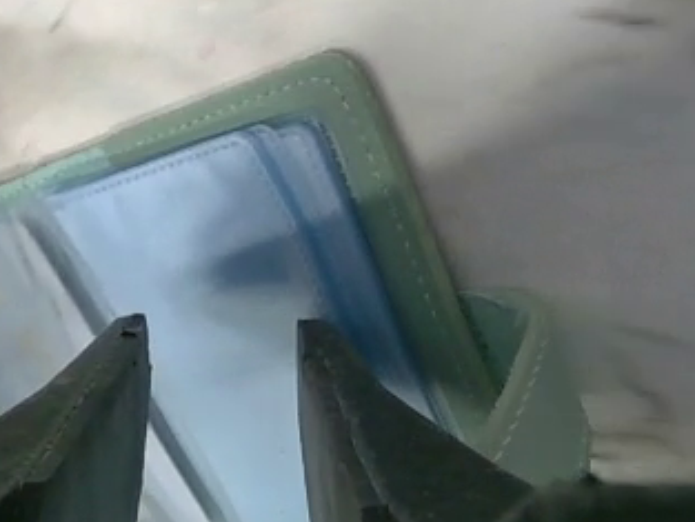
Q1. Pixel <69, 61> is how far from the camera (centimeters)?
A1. 15.6

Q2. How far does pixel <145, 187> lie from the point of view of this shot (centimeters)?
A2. 16.3

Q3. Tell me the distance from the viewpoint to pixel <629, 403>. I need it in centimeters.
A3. 13.5

